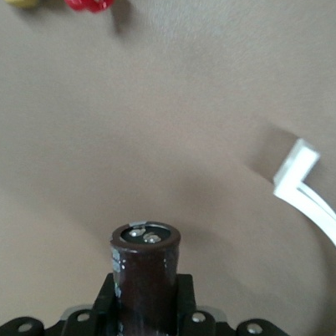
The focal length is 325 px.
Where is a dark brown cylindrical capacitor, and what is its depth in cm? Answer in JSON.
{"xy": [145, 281], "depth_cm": 13.1}
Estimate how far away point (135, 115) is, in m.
0.182
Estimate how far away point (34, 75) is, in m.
0.192
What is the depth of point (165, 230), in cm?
14.9
